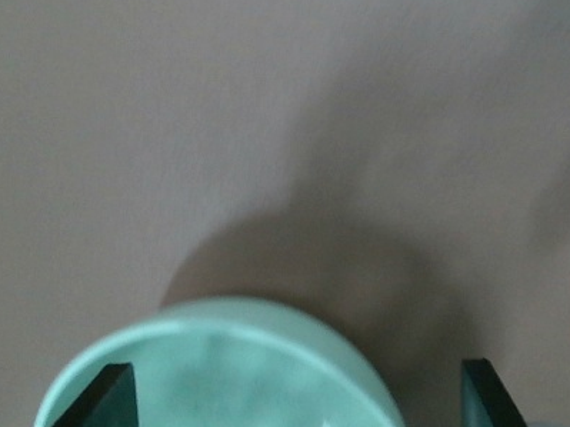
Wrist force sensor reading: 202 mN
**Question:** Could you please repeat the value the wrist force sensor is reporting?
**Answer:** The wrist force sensor is reporting 202 mN.

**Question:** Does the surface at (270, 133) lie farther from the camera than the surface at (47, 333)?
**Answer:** no

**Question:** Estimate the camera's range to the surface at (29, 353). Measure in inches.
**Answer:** approx. 10.2 inches

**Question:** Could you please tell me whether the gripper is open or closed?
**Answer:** It is open.

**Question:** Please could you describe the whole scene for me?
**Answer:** A round, mint-green container with a raised rim sits at the bottom of the view on a plain greyish surface, with soft shadows spreading above and to the right of it. Two dark gripper fingers reach in from the bottom edge, one in front of the container and one to its right. The picture is rather blurry, and most of the surface is empty.

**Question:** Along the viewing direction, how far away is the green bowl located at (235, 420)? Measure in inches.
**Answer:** approx. 9.4 inches

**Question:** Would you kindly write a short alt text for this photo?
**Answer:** A blurry close-up of a round, pale green container on a plain grey surface, seen from a robot's gripper.

